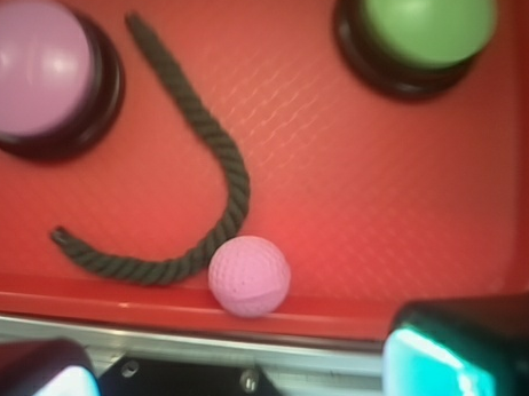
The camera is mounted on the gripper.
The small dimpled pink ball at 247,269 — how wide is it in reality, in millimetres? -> Roughly 40 millimetres.
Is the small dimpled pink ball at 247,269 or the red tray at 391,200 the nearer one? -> The small dimpled pink ball.
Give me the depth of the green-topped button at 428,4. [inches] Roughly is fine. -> Roughly 7 inches.
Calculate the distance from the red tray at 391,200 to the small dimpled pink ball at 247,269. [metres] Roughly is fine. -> Roughly 0.09 metres.
